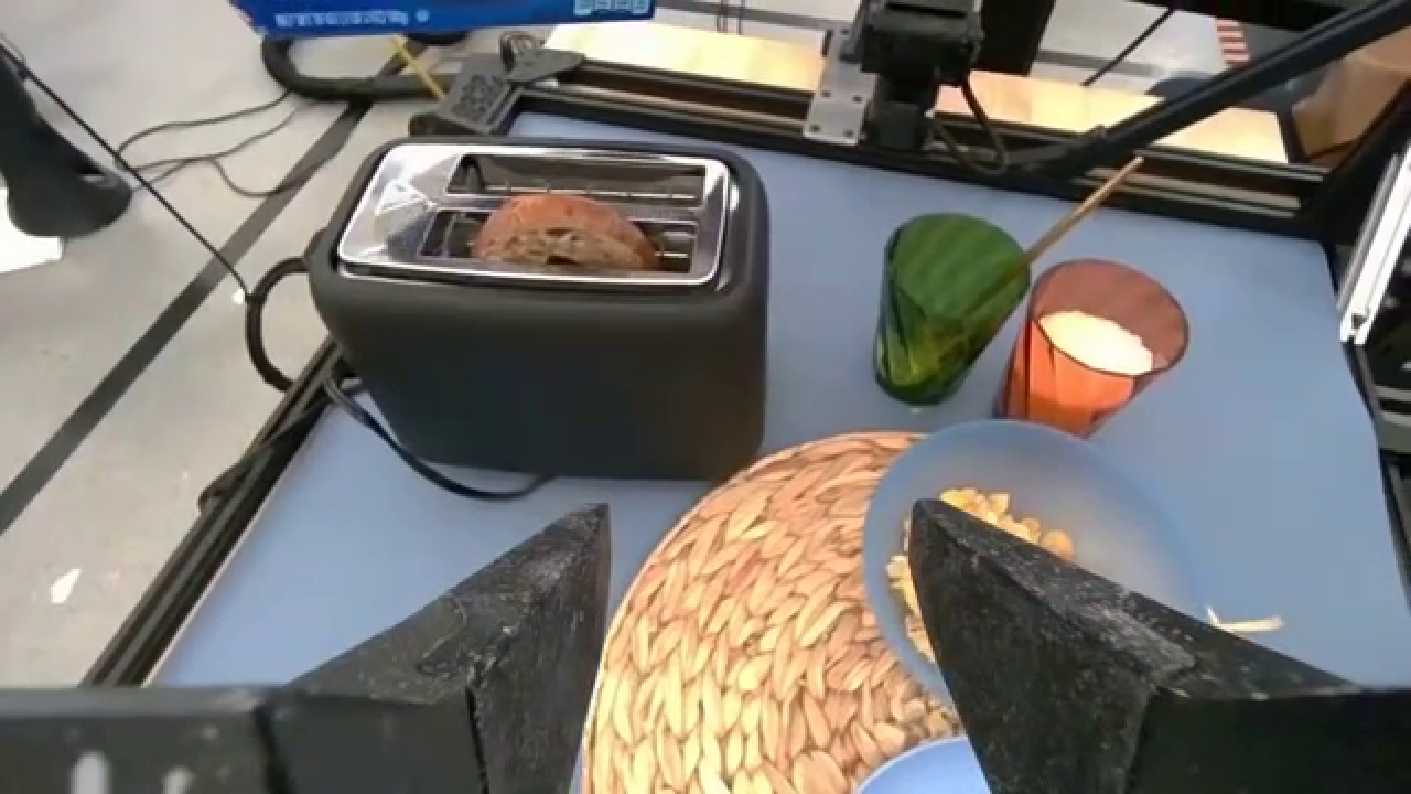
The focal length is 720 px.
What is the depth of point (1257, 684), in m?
0.06
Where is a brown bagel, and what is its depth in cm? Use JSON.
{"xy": [554, 228], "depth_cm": 33.5}
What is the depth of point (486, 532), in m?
0.46
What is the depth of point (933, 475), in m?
0.42
